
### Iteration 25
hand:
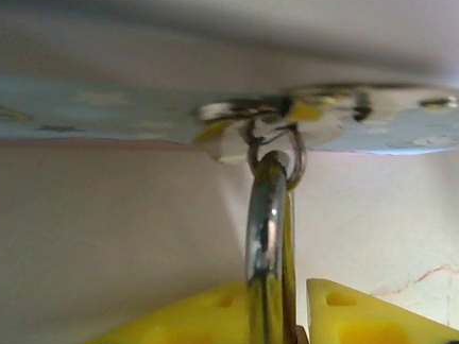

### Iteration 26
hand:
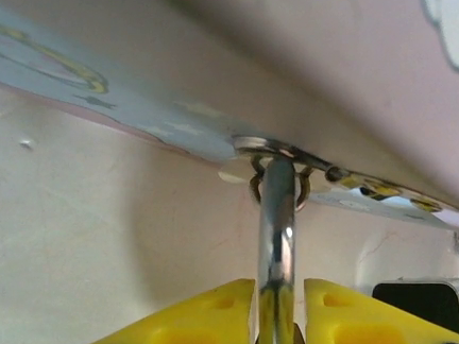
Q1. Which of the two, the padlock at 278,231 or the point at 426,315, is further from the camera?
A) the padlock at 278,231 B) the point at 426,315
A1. B

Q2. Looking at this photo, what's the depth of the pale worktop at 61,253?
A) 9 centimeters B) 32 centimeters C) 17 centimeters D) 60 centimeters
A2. A

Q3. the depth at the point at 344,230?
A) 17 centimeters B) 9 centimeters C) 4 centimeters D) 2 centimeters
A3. A

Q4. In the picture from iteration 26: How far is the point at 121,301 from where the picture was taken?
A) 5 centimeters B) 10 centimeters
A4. B

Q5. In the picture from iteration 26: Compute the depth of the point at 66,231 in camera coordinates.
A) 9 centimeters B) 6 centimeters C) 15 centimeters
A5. A

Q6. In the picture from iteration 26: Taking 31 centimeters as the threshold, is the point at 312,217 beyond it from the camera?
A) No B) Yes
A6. A

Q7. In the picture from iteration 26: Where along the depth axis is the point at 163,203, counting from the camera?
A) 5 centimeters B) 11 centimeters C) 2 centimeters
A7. B

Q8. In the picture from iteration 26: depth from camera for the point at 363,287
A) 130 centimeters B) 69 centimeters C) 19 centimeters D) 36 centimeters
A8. C

